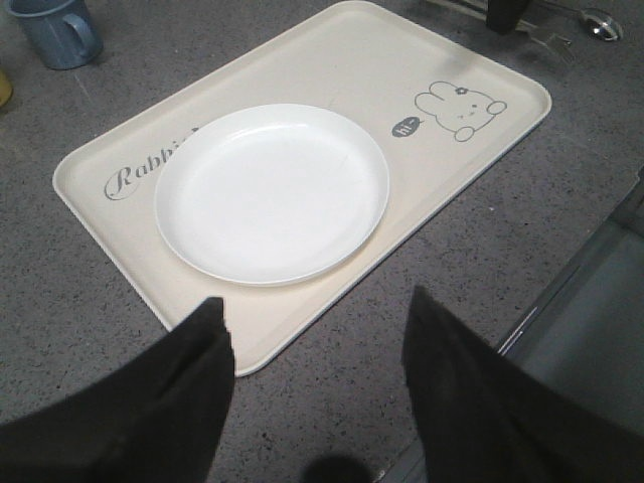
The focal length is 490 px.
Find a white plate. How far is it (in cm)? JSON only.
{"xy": [274, 193], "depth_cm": 40.1}
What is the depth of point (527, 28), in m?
0.508
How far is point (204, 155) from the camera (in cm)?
42.5
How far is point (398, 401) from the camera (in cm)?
29.8
